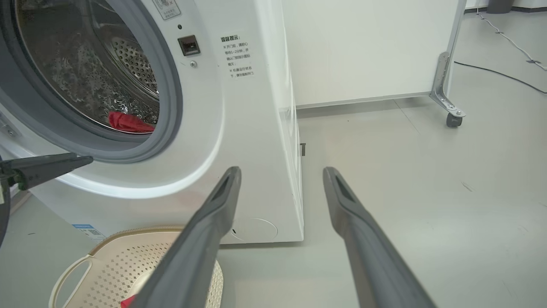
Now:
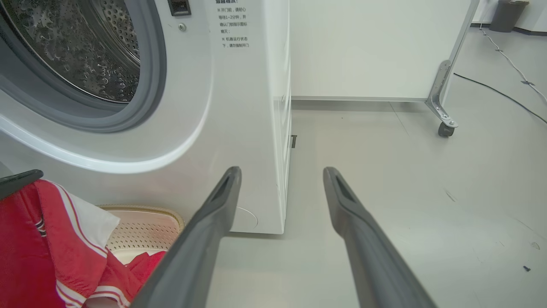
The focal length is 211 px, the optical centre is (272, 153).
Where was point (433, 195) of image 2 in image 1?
[449, 187]
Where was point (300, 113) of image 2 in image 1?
[307, 121]
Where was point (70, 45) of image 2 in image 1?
[90, 86]
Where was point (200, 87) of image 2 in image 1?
[213, 112]
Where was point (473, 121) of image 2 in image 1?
[481, 107]
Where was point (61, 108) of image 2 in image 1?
[90, 144]
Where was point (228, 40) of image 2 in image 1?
[235, 71]
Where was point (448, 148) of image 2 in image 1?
[458, 138]
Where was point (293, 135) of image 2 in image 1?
[302, 143]
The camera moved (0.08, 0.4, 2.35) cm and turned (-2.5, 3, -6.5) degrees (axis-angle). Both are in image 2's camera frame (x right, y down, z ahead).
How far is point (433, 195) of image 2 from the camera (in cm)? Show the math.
In image 1: (449, 187)
Lens distortion: small
Without the rotation = (449, 187) rotated by (2.5, -3, 6.5) degrees = (426, 195)
Parallax in x = 426 - 433 = -7 px, too small to triangulate
Depth by eye ≈ 55.3 cm
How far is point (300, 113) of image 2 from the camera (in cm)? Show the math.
In image 1: (307, 121)
Lens distortion: small
Without the rotation = (307, 121) rotated by (2.5, -3, 6.5) degrees = (300, 115)
Parallax in y = 115 - 113 = 2 px, too small to triangulate
Depth by eye ≈ 92.4 cm
